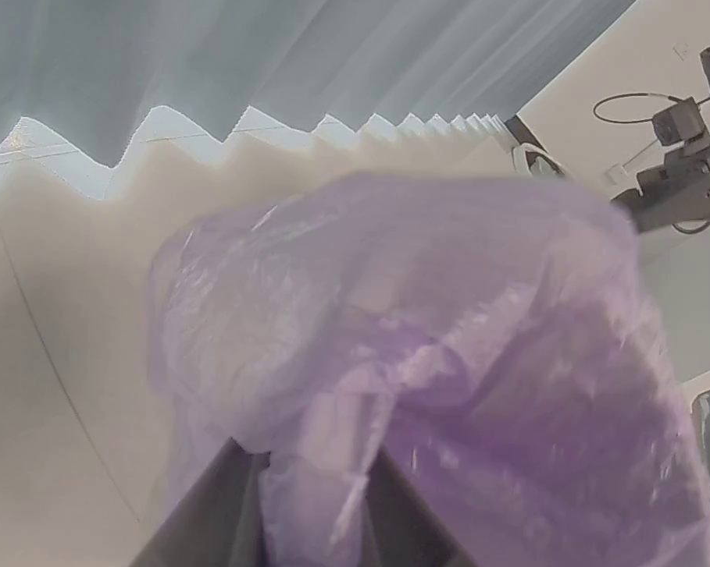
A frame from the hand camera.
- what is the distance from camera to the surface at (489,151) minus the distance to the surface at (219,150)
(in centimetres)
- 88.6cm.
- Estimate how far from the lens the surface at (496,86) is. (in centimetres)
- 127.2cm.
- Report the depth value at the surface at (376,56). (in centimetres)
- 67.3cm.
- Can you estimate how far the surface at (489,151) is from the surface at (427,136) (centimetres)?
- 47.4cm.
